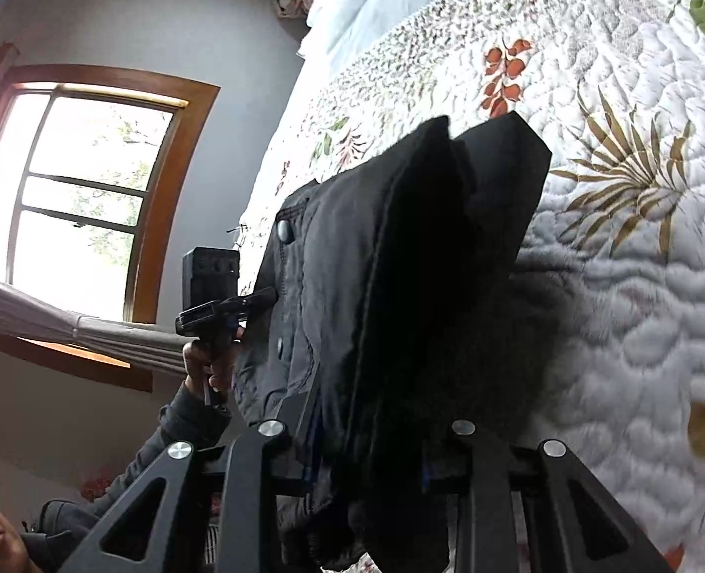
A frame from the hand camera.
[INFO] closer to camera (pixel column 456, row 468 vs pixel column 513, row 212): Pixel column 456, row 468
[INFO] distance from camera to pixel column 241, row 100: 1.4 meters
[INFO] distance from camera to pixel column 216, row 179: 1.4 meters
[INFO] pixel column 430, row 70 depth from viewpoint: 0.3 meters
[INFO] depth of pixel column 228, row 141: 1.4 meters
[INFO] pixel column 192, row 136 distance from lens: 1.3 meters
